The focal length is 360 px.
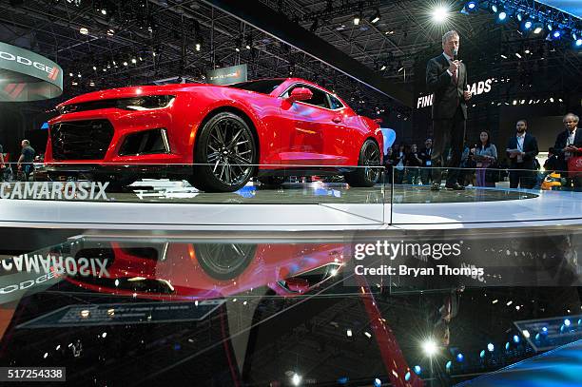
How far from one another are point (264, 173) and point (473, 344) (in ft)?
6.09

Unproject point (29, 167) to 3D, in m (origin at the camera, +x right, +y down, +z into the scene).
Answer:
(-1.80, -0.18, 2.50)

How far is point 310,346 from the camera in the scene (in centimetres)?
104

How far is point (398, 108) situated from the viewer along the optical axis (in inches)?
929

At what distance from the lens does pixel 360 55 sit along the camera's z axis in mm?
17625

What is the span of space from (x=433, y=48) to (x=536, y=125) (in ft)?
17.2

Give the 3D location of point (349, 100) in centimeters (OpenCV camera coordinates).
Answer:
(387, -617, 2411)

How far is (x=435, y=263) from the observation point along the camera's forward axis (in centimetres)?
172

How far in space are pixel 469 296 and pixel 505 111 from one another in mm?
17806

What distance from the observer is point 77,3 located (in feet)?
34.3

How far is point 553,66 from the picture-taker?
15844 millimetres

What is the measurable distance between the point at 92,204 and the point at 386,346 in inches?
90.8

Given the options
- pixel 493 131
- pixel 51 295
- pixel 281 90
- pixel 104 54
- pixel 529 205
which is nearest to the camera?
pixel 51 295

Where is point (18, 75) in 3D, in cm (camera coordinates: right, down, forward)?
(-803, -348, 1074)

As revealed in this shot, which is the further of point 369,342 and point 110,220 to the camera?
point 110,220

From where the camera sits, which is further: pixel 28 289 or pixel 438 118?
pixel 438 118

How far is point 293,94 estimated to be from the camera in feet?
11.9

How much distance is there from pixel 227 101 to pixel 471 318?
243 cm

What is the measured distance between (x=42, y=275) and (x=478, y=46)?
47.2 ft

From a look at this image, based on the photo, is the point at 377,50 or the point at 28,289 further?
the point at 377,50

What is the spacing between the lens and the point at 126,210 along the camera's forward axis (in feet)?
7.70

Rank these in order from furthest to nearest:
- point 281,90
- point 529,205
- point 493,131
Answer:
point 493,131 → point 281,90 → point 529,205

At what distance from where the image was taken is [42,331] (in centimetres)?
106
